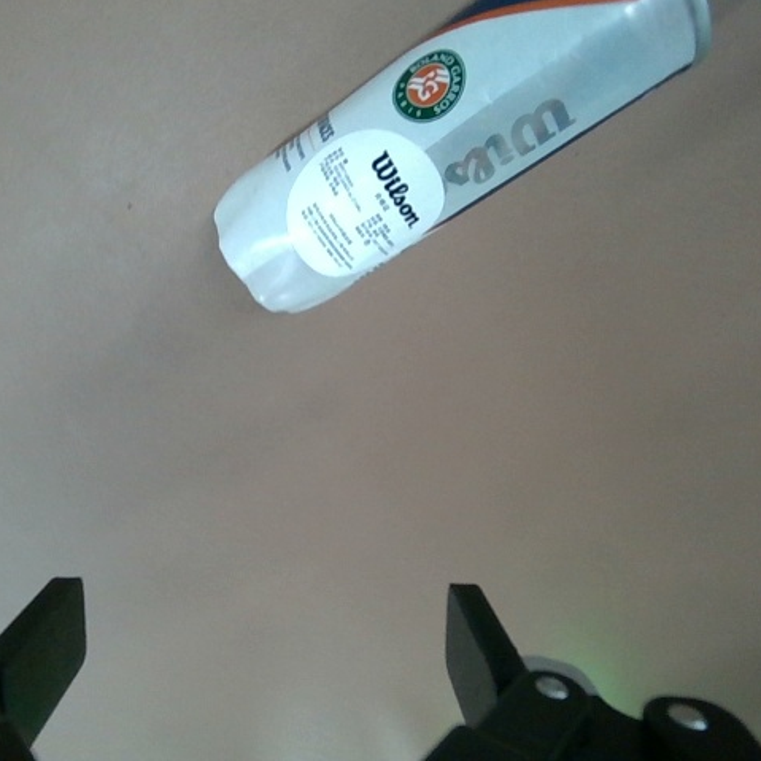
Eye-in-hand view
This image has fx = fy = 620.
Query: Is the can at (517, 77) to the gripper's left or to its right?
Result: right
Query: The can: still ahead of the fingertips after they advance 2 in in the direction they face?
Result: yes
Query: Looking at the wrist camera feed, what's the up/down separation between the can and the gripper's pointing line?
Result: 6.9 in up
